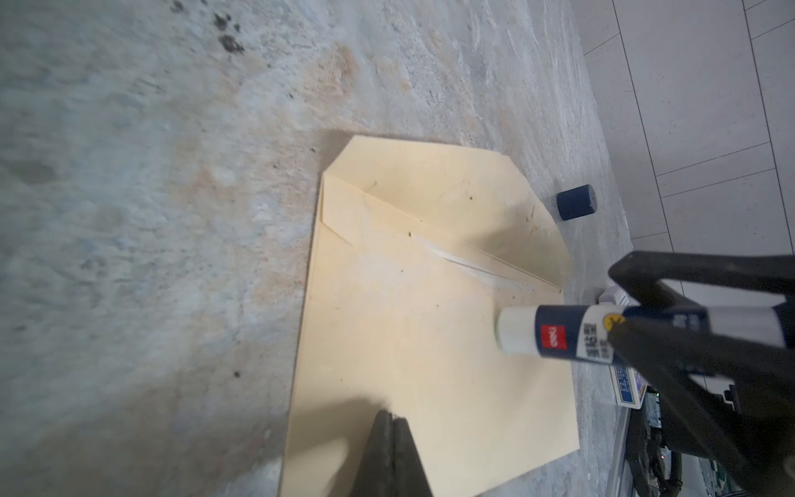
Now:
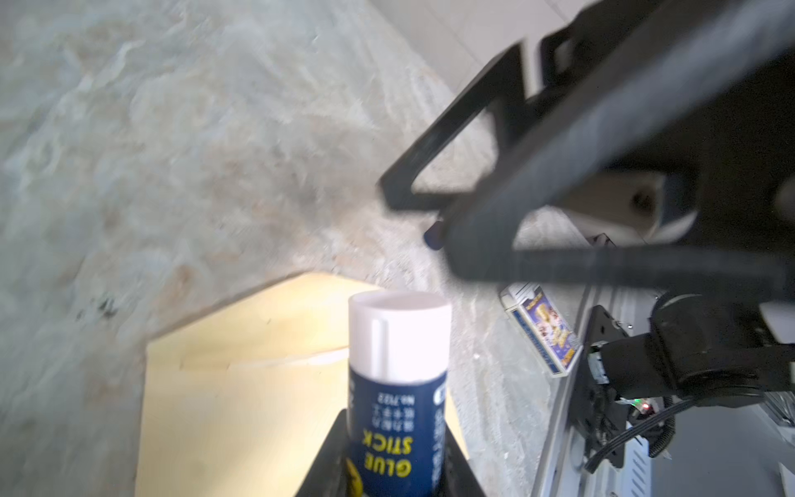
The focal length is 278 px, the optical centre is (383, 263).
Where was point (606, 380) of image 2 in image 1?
[659, 425]
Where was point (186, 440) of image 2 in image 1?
[324, 335]
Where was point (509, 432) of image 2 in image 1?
[592, 451]
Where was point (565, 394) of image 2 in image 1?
[624, 427]
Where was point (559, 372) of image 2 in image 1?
[632, 402]
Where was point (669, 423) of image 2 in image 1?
[679, 481]
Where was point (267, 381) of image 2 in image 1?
[426, 290]
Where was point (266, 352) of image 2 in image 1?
[428, 246]
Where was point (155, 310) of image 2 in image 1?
[302, 90]
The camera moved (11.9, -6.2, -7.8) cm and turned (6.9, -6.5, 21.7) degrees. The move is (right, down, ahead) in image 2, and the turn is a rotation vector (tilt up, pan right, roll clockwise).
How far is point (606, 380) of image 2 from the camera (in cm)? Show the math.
Match in image 1: (659, 425)
Lens distortion: small, but non-square pixels can throw off triangulation
Depth by eye ~ 33.3 cm
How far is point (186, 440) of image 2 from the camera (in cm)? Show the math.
Match in image 1: (324, 335)
Lens distortion: small, but non-square pixels can throw off triangulation
Depth by eye ~ 16.5 cm
